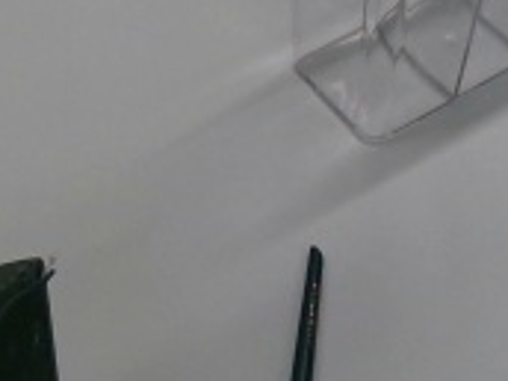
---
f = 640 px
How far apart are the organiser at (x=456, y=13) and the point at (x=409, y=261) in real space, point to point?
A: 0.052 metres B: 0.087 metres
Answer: B
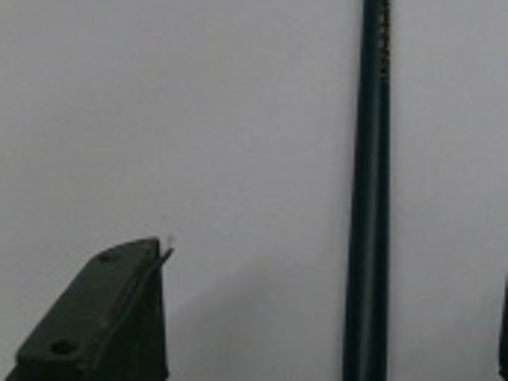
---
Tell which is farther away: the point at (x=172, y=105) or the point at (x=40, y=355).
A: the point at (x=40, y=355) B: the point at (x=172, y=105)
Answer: B
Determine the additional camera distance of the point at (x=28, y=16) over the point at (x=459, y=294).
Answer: 0.029 metres.
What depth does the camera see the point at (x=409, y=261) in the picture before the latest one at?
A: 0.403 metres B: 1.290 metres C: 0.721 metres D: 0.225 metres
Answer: D
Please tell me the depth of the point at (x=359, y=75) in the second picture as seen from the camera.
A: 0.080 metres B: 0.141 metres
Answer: B
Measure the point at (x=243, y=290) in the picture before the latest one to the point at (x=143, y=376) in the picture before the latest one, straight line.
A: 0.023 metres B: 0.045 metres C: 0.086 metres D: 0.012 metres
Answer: B
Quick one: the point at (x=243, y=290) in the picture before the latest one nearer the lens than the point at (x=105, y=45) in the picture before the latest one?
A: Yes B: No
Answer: A
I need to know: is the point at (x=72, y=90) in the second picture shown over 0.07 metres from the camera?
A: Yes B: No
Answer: A
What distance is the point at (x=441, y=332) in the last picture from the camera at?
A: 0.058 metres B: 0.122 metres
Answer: B
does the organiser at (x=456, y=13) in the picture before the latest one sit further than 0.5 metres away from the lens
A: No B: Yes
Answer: A
